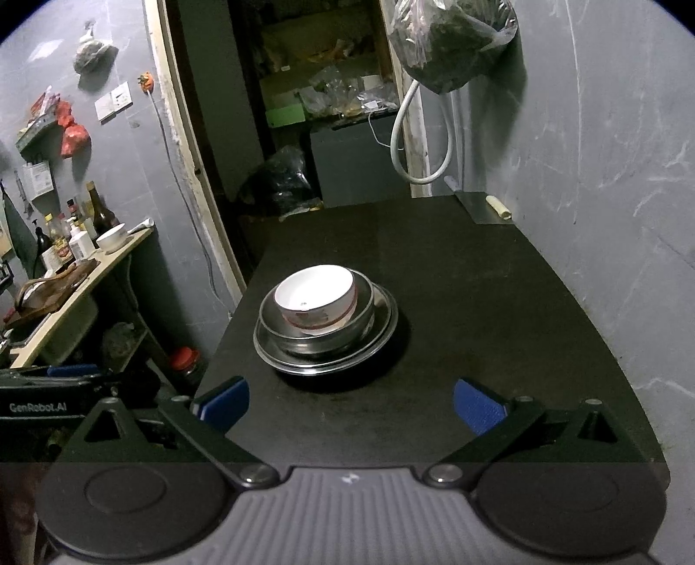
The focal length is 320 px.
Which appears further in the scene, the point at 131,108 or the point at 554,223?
the point at 131,108

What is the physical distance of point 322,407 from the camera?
30.0cm

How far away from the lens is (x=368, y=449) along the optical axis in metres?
0.256

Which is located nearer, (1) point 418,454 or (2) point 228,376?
(1) point 418,454

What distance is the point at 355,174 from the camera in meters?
1.277

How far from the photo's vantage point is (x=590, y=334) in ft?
0.991

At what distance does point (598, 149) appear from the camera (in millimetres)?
246

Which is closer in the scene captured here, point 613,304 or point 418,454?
point 418,454

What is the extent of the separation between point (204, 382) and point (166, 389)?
110.6 cm

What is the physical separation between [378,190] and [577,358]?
1166 mm

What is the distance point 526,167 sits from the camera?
44.3 cm

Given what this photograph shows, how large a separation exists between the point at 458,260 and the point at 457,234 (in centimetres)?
8.9

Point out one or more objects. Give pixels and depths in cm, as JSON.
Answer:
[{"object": "plate", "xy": [387, 324], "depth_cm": 33.4}, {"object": "white bowl", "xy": [317, 294], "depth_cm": 32.7}]

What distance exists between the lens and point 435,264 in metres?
0.472

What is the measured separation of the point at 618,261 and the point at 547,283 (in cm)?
13.6

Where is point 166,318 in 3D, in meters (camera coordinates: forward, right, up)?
(1.247, -0.817, -0.081)

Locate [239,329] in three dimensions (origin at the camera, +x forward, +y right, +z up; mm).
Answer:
(426, -156, -40)

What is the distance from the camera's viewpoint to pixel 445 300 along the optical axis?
400mm
